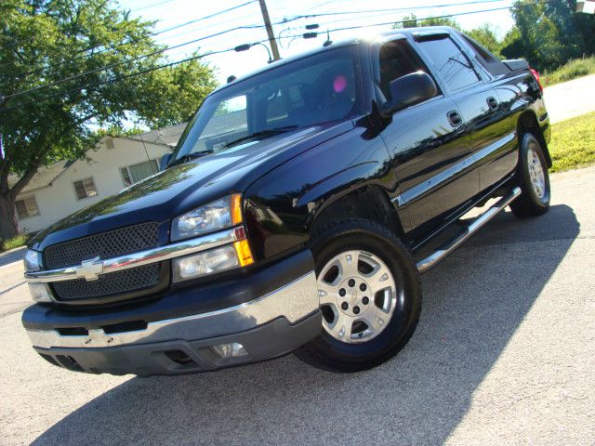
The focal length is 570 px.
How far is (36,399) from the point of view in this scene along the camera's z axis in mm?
3994

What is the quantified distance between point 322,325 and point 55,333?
1.43 m

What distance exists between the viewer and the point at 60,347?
3.04 m

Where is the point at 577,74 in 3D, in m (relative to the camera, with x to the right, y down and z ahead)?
(22.46, -11.88, 45.69)

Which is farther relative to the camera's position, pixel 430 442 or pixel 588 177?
pixel 588 177

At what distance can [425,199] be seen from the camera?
3.82m

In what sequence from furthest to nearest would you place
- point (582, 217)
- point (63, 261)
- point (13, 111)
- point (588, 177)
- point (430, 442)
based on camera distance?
point (13, 111) > point (588, 177) > point (582, 217) > point (63, 261) > point (430, 442)

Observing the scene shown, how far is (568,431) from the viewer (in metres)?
2.34

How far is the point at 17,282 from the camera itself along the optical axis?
11.0 metres

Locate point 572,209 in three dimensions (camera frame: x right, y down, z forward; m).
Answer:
(2.82, -0.14, 5.85)

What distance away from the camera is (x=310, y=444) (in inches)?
104

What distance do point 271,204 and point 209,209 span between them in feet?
0.99

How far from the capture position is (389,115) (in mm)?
3645

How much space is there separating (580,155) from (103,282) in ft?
25.0

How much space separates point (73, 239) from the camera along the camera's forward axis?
2.98 metres

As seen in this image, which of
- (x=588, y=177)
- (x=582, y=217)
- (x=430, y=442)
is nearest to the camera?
(x=430, y=442)

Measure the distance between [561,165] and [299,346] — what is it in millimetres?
6620

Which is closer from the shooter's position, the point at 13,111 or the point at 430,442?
the point at 430,442

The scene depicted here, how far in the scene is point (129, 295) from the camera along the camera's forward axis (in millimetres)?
2785

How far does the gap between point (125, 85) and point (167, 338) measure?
28.3 m

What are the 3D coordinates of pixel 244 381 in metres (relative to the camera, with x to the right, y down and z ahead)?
(-0.32, 0.98, 3.53)

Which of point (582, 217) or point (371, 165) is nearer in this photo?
point (371, 165)

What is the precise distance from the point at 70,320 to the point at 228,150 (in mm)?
1467
